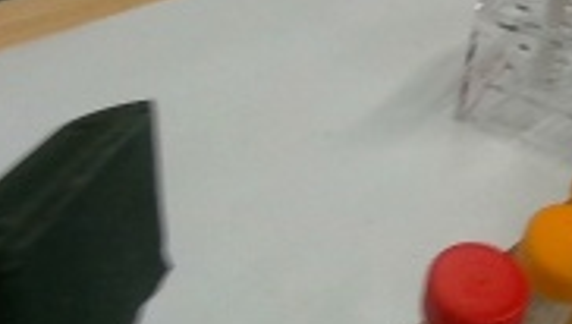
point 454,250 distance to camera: 5.5in
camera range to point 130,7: 19.9in
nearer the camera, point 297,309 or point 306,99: point 297,309
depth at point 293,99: 15.6in
